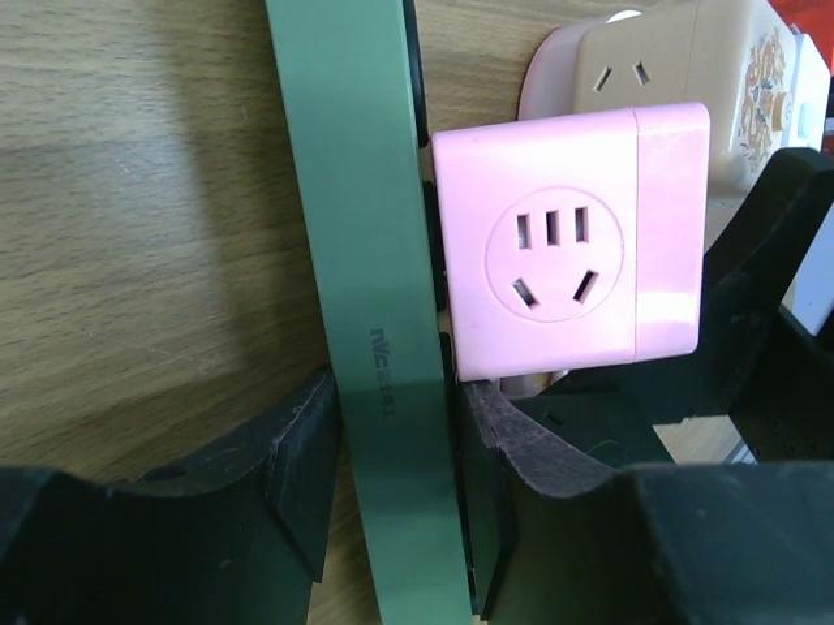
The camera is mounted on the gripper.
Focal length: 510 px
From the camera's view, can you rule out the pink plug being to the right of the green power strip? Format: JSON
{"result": "no"}
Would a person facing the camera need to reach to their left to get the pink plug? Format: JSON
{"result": "yes"}
